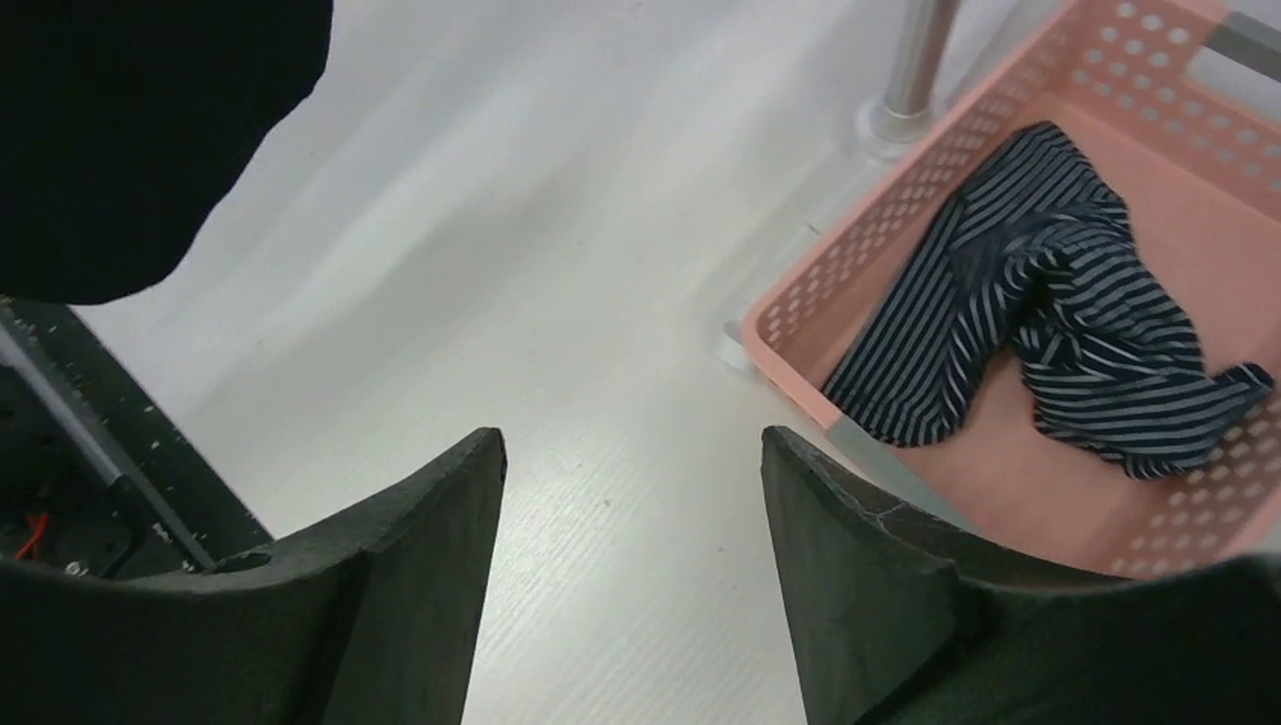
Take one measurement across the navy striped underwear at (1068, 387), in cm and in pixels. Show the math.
Actual size ≈ 16.7 cm
Opposite edges: (923, 242), (1157, 476)
Size in the image = sqrt((1157 - 923)^2 + (476 - 242)^2) = 331 px
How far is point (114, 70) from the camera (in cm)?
26.9
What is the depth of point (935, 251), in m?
0.383
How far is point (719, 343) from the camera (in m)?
0.389
